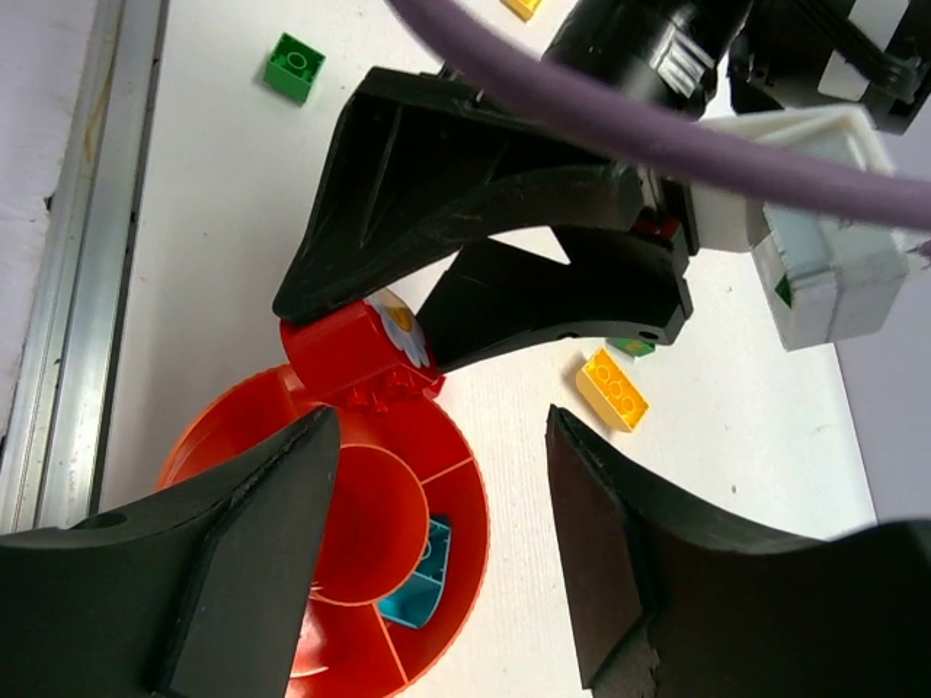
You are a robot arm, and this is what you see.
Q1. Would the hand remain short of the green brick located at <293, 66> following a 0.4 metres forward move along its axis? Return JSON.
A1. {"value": false}

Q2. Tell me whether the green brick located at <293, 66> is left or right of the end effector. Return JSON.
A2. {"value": "left"}

